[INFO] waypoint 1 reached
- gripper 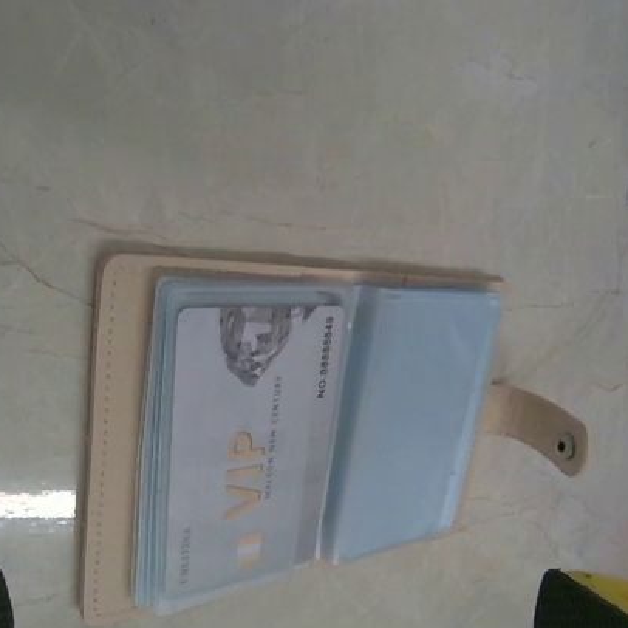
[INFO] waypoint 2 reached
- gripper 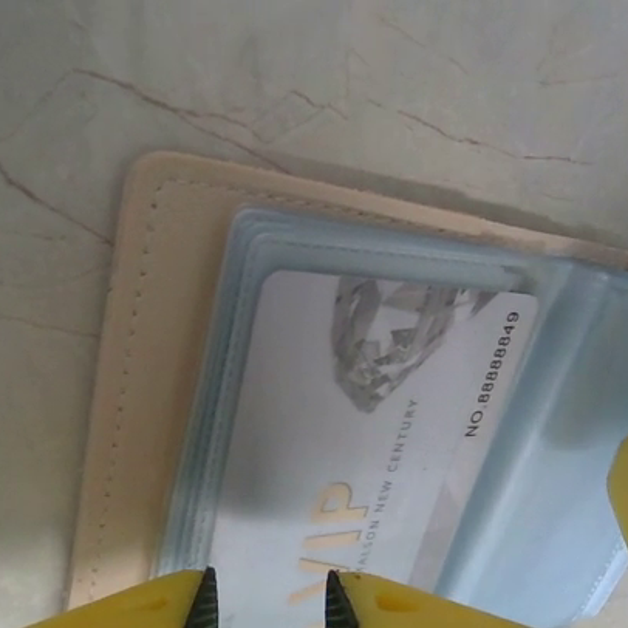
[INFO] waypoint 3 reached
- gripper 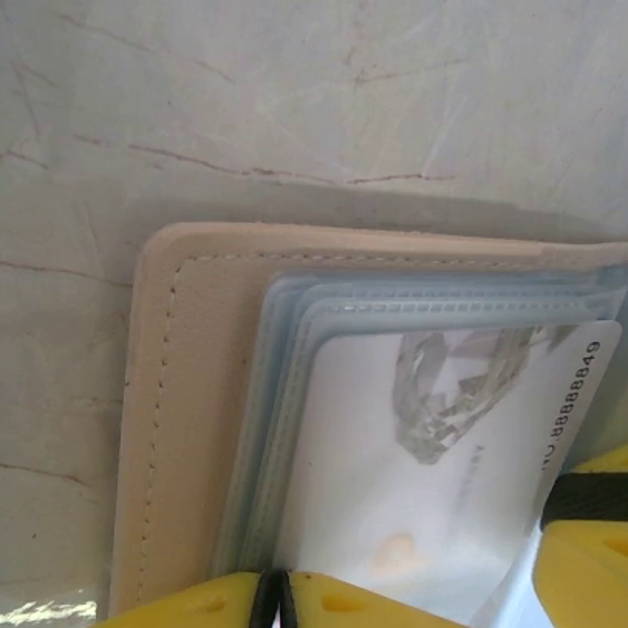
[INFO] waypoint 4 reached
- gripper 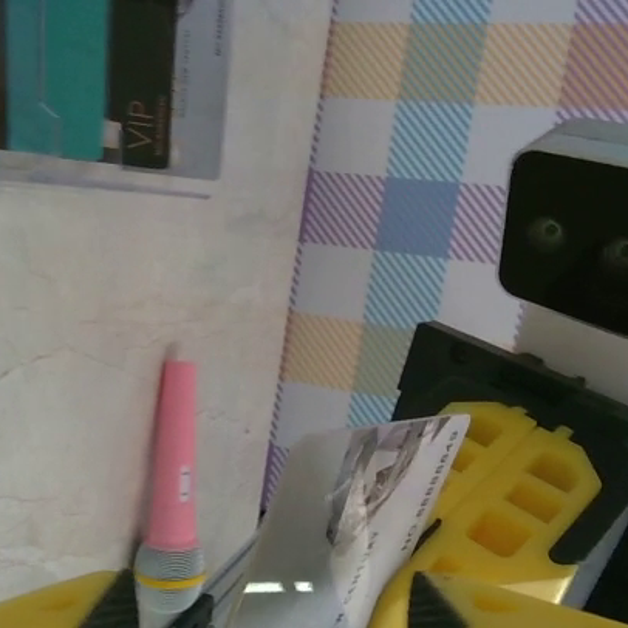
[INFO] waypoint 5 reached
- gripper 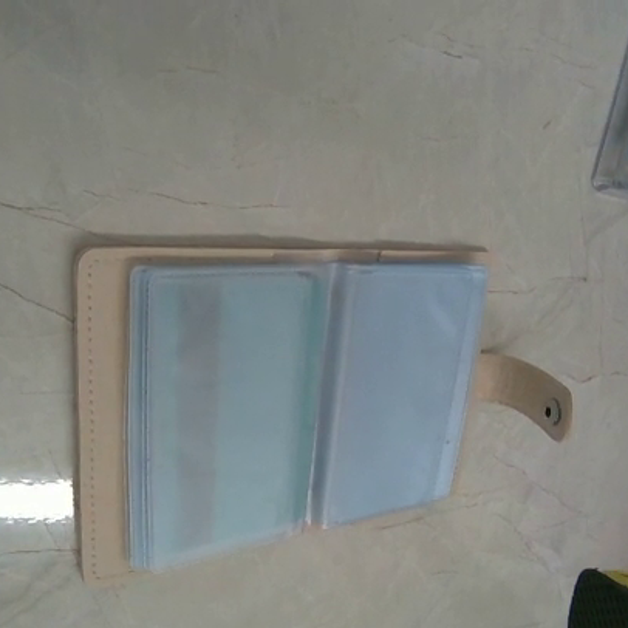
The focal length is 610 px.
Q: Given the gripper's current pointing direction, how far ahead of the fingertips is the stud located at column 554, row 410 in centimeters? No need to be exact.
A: Approx. 13 cm.
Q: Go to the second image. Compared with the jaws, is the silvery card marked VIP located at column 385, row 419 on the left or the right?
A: Right.
